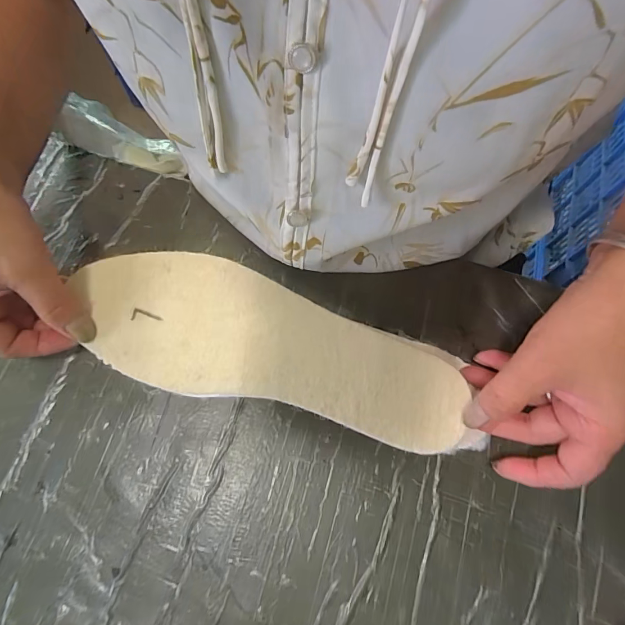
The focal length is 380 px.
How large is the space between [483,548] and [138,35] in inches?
13.92

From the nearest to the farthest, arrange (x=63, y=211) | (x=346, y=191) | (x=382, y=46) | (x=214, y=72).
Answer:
1. (x=382, y=46)
2. (x=214, y=72)
3. (x=346, y=191)
4. (x=63, y=211)

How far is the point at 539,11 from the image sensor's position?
0.432ft

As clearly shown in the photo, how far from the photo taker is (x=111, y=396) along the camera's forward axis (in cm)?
27.0

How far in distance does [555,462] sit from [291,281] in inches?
8.29

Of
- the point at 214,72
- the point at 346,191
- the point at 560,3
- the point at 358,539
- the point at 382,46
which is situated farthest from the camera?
the point at 358,539

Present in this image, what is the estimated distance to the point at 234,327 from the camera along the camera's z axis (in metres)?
0.265

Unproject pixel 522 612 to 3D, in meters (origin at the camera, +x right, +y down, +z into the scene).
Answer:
(0.131, 0.187, 0.235)

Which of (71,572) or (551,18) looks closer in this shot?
(551,18)

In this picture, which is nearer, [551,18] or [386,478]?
[551,18]

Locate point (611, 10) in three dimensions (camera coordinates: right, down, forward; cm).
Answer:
(10.0, -10.1, 12.6)

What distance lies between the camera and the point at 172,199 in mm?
318

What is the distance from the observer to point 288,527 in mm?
249

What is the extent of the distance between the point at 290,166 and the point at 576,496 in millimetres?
286

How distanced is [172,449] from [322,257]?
6.66 inches

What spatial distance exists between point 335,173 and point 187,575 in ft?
0.863

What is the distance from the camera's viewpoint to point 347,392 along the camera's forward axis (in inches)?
10.06

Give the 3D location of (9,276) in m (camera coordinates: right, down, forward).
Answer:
(-0.180, -0.021, 0.223)

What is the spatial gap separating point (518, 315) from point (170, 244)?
28.4 centimetres

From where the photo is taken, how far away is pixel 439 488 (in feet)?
0.843

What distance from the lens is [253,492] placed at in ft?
0.835

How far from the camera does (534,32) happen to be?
0.446 ft

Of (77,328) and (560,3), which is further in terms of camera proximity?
(77,328)
